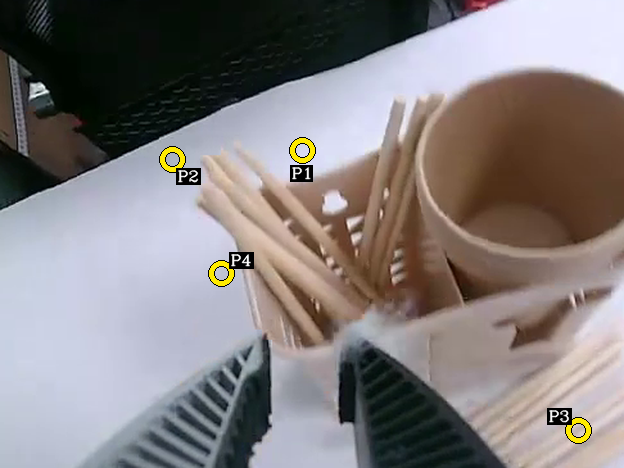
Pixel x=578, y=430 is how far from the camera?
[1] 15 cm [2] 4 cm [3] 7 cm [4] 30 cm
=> [4] 30 cm
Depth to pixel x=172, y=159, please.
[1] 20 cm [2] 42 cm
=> [2] 42 cm
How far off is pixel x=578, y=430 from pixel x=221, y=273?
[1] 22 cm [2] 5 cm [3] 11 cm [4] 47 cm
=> [1] 22 cm
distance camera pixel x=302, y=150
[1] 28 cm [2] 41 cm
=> [2] 41 cm
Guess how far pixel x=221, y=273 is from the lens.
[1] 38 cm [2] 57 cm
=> [1] 38 cm
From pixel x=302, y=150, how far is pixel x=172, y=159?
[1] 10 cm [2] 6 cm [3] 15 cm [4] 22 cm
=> [1] 10 cm
